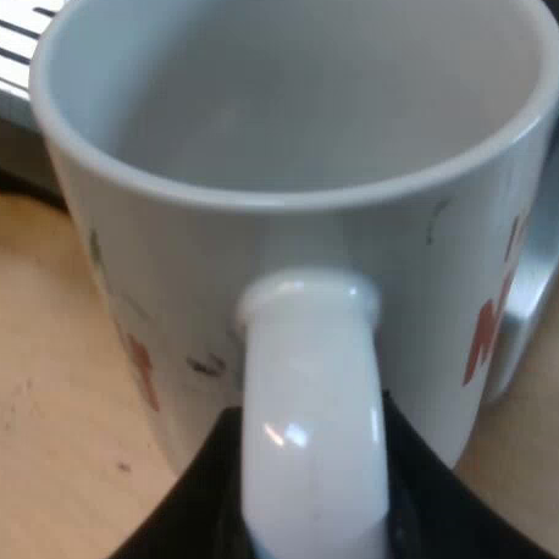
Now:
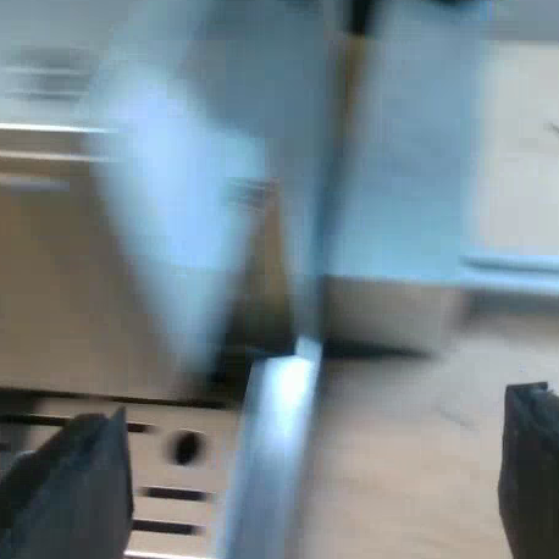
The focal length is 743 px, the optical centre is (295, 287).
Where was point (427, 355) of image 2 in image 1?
out of view
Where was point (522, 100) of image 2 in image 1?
out of view
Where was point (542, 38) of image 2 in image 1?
out of view
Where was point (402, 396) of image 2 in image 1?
out of view
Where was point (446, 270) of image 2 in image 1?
out of view
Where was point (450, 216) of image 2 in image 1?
out of view
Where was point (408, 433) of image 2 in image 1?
out of view
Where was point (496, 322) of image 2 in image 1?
out of view
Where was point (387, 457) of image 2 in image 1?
out of view
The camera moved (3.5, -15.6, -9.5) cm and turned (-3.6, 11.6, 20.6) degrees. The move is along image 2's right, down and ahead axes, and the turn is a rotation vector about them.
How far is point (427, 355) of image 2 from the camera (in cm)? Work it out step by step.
In image 1: out of view, so can't triangulate
Depth ≈ 46.7 cm
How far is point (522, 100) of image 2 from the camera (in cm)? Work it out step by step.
In image 1: out of view, so can't triangulate
Depth ≈ 59.1 cm
